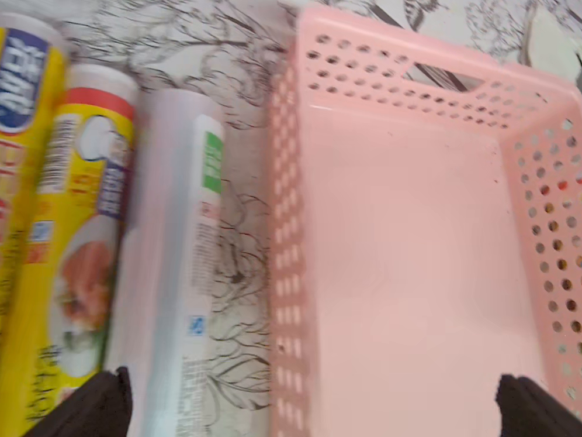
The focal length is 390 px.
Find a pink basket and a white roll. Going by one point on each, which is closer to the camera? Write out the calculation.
Pink basket: at (451, 269), depth ~ 31.3 cm
White roll: at (167, 267), depth ~ 19.3 cm
Compare the depths: 19.3 < 31.3
Answer: white roll
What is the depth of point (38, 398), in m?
0.164
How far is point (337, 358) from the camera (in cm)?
25.4
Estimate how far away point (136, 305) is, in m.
0.184
